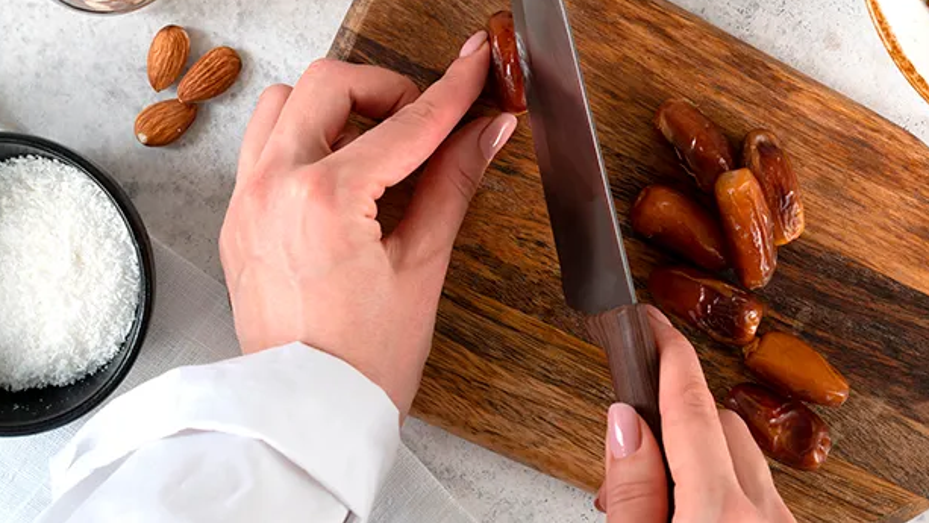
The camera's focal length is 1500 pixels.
Prompt: How wide is the pitted date at column 747, row 228 where the fingers would close on it, in centimeters? Format: JSON
Response: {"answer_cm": 1.7}

Prompt: How long does the pitted date at column 747, row 228 measure from end to end, in centimeters? Format: JSON
Response: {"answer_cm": 4.4}

Prompt: Along the viewing direction, how far away is the pitted date at column 747, row 228, in centimeters? Format: JSON
Response: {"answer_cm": 54.5}

